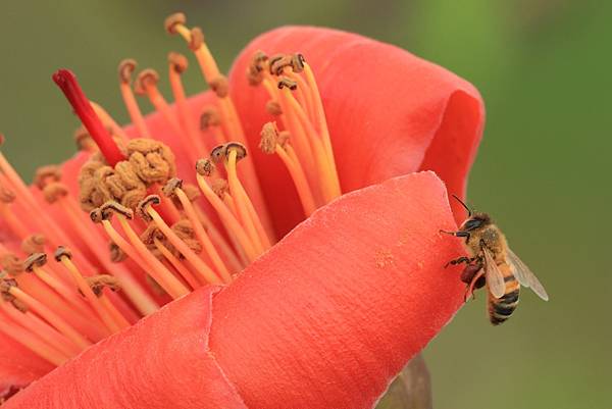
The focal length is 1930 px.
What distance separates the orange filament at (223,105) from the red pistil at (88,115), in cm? About 2.2 cm.
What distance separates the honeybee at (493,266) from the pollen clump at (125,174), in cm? About 4.9 cm.
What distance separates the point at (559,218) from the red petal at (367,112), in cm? About 7.9 cm.
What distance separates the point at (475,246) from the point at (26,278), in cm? About 5.8 cm.
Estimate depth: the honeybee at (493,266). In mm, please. About 222 mm.
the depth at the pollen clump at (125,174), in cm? About 24.1 cm.
